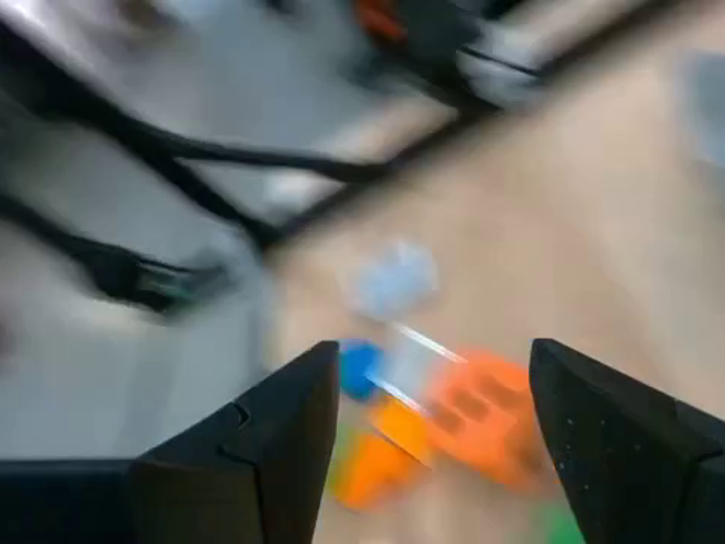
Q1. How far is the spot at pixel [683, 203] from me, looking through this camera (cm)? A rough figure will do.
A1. 41 cm.

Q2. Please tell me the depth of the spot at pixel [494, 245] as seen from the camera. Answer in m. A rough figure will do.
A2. 0.52 m.

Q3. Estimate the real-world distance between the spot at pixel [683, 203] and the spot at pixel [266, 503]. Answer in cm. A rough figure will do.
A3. 47 cm.

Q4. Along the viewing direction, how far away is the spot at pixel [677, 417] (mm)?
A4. 65 mm.

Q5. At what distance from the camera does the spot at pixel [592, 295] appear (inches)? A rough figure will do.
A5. 17 in.

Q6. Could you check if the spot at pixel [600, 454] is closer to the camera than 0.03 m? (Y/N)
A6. N.

